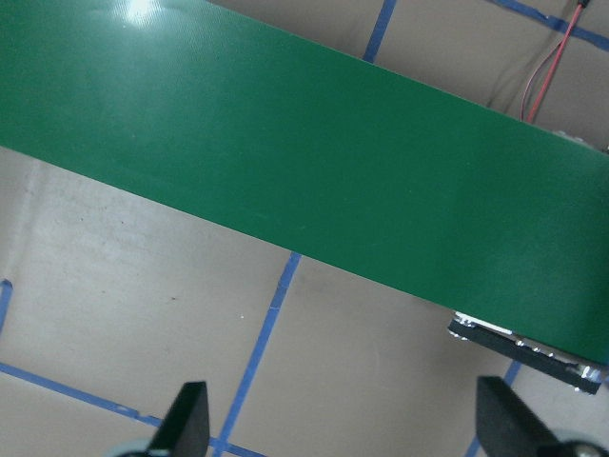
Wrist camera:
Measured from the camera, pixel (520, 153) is 13 in away.
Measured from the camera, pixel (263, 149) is 13 in away.
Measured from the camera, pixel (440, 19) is 15 in away.
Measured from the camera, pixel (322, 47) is 12 in away.
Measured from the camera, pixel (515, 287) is 13 in away.
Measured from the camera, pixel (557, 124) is 15 in away.
